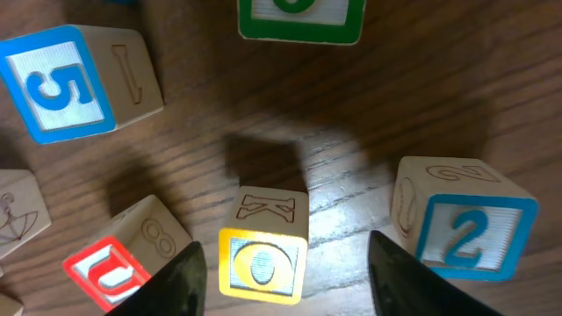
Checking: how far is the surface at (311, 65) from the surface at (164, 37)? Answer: about 5.4 cm
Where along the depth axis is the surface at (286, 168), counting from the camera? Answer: about 11.6 cm
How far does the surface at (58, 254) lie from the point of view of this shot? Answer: about 14.7 cm
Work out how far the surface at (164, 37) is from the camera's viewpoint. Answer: about 10.3 cm
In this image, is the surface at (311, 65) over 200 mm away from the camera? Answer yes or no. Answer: no
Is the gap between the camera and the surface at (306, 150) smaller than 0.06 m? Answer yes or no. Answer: no
